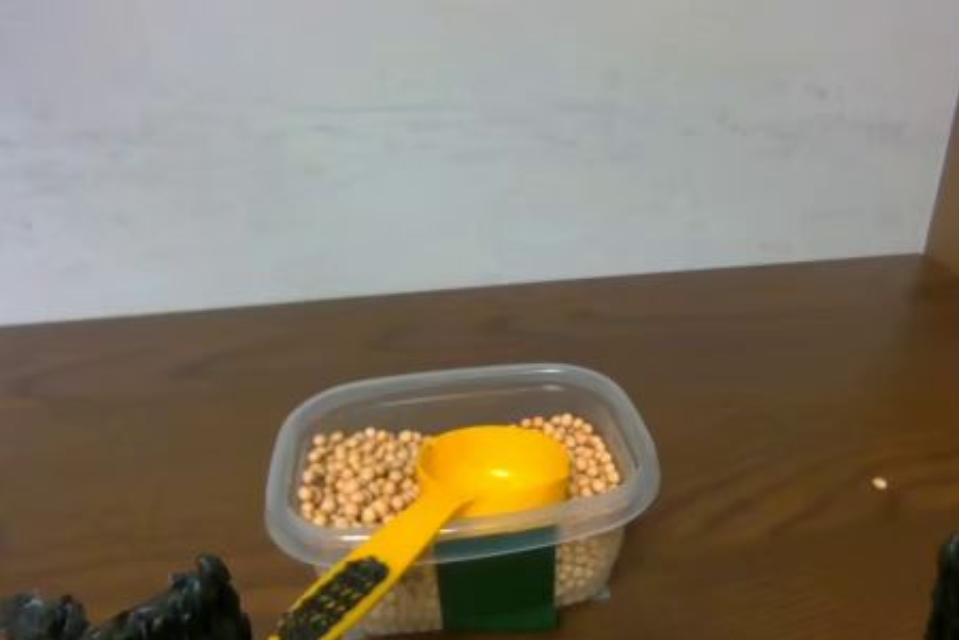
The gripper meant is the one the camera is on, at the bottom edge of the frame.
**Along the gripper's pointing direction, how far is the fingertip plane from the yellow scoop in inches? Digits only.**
7.5

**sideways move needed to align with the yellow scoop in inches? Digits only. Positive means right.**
-1.4

